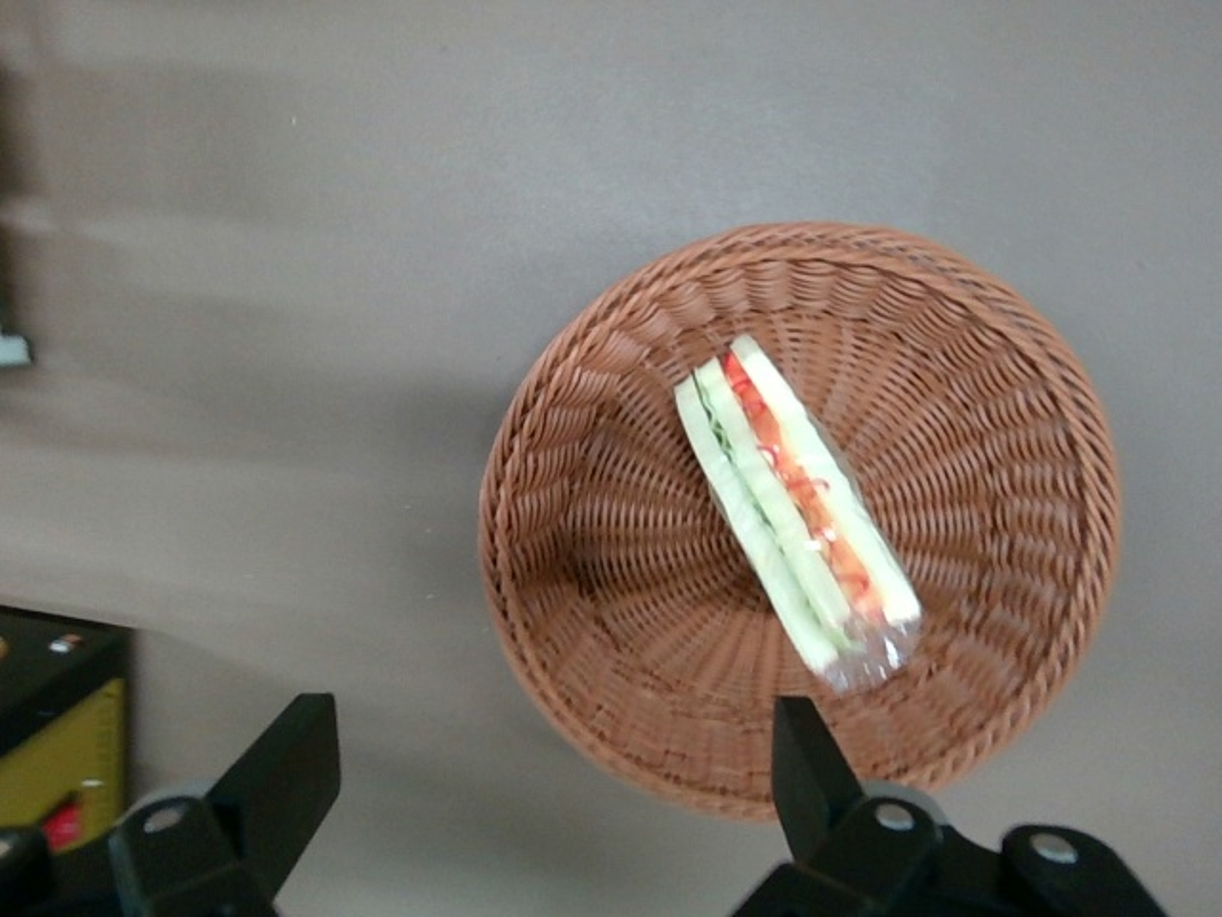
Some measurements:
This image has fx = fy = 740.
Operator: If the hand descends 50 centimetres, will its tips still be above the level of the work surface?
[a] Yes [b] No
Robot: b
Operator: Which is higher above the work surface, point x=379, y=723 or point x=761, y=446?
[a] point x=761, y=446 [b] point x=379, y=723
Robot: a
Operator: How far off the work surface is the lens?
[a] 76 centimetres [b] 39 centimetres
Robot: b
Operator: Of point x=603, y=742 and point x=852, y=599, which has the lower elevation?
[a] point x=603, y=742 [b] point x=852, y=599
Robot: a
